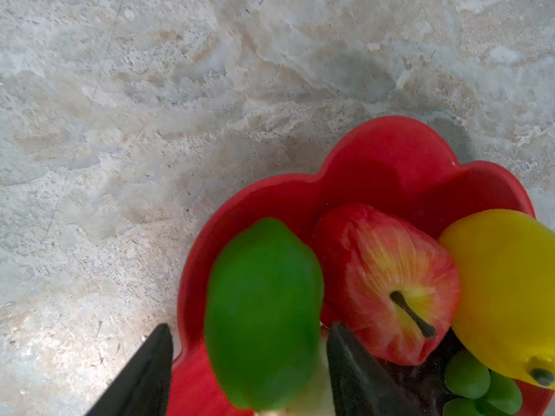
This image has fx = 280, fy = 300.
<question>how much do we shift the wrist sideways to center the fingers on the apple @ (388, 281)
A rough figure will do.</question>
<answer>For the apple @ (388, 281): 60 mm to the right.</answer>
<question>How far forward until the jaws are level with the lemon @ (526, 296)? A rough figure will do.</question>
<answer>Looks like 21 mm.</answer>
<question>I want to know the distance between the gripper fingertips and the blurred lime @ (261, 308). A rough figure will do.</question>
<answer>roughly 11 mm</answer>
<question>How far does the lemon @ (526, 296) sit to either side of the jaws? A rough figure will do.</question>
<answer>Close to 117 mm to the right.</answer>
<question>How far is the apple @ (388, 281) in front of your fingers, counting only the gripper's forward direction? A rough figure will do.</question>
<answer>About 26 mm, forward only.</answer>
